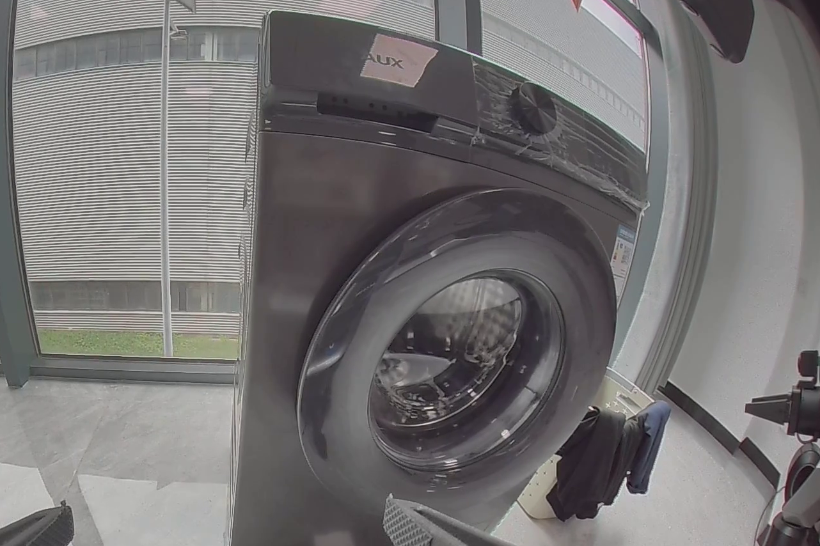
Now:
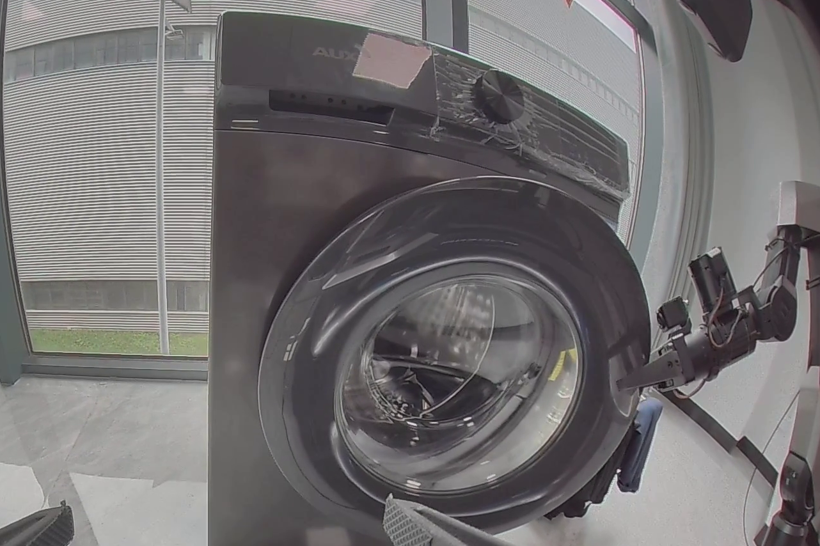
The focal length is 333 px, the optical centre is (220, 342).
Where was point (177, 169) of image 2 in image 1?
[180, 171]
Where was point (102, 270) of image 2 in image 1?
[111, 272]
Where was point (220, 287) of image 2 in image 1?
[258, 290]
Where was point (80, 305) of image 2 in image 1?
[89, 307]
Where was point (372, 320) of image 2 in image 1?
[401, 324]
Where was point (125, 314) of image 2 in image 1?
[135, 316]
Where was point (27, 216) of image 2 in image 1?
[32, 216]
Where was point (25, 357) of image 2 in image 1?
[33, 359]
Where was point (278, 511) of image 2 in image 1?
[303, 517]
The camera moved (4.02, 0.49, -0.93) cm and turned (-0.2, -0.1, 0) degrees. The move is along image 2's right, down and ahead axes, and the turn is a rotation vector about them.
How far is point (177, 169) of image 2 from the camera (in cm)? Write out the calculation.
Match in image 1: (180, 171)
Lens distortion: too large to triangulate
Depth by eye ≈ 94.9 cm
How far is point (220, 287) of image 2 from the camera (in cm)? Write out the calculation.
Match in image 1: (258, 290)
Lens distortion: small
With the camera's turn undone = (258, 290) rotated by (0.2, 0.1, 0) degrees = (259, 289)
Disparity in x = 259 − 220 = 39 px
Pixels from centre = 259 − 220 = 39 px
Depth = (focal length × move right − pixels from centre × move ahead) / disparity = (333 × 4.02 − 39 × (-0.93)) / 39 = (1338.66 − (-36.27)) / 39 = 1374.93 / 39 = 35.3 cm
